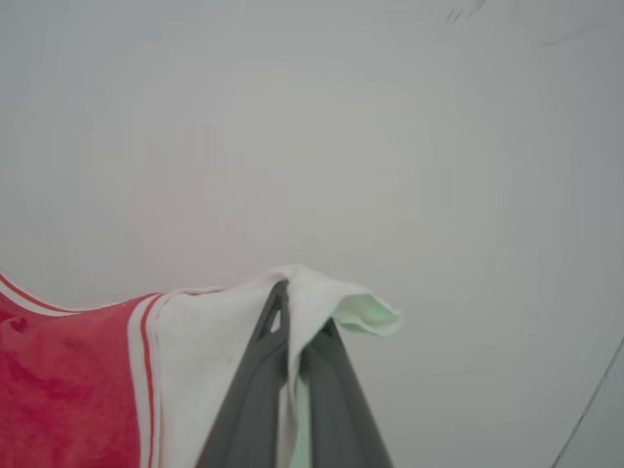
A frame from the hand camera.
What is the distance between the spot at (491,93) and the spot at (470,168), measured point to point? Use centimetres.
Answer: 7.6 cm
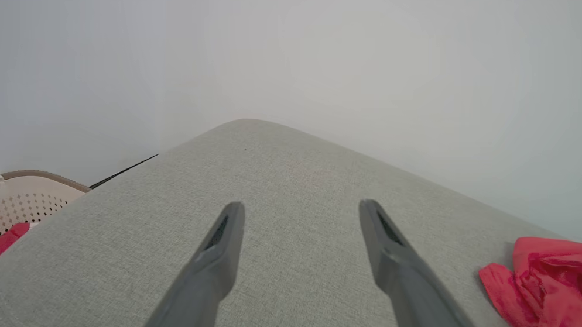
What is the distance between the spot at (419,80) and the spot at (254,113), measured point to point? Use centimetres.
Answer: 40.0 cm
